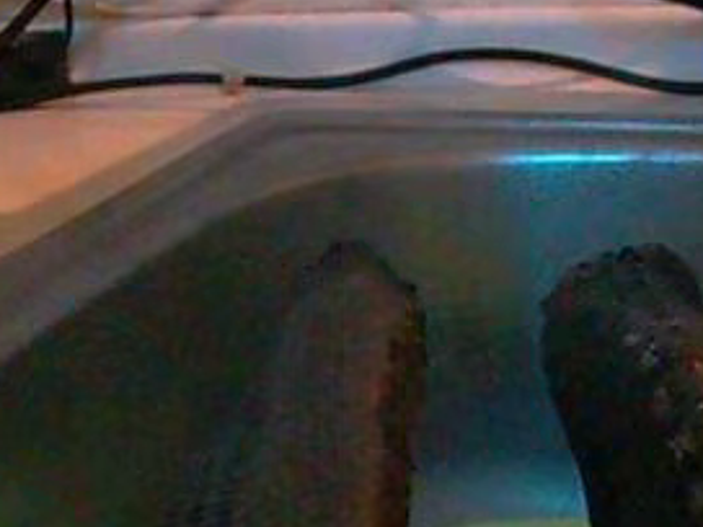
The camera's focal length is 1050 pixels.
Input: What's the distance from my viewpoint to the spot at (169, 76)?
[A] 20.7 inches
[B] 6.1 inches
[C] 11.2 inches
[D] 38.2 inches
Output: A
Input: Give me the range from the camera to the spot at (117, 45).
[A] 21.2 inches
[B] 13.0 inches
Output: A
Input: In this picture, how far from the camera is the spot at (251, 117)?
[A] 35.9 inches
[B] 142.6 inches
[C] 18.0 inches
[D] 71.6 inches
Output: C
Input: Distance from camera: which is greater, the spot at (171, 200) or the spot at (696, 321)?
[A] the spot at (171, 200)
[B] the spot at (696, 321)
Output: A
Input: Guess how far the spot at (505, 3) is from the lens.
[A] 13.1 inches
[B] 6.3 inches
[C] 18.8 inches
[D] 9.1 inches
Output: C
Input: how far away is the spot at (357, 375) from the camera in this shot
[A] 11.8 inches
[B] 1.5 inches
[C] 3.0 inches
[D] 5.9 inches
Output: C
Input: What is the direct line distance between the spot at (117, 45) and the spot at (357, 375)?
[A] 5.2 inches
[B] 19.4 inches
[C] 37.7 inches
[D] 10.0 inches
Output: B
